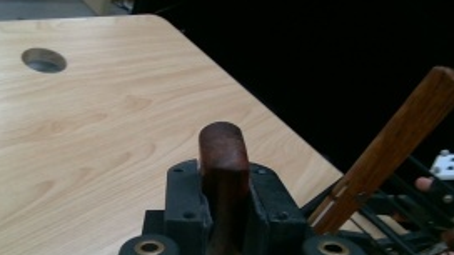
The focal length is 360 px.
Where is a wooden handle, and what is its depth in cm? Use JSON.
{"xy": [443, 87], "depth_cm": 12.8}
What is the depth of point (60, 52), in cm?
43.9
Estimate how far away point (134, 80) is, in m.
0.452
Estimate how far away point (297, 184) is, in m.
0.429
